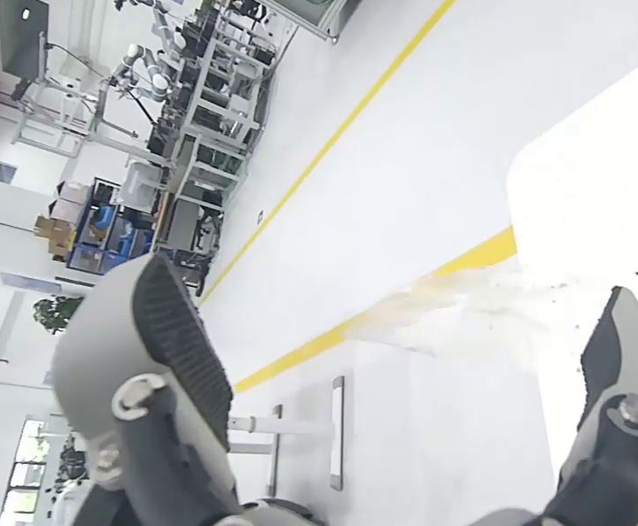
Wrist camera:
Q: I'm trying to figure out if the point at 357,138 or the point at 81,371 is closer to the camera. Which?
A: The point at 81,371
Q: I'm trying to figure out if the point at 36,413 or the point at 605,62 is closer to the camera. Which?
A: The point at 605,62
Q: I'm trying to figure out if the point at 72,223 or the point at 521,48 is closer to the camera. Which?
A: The point at 521,48
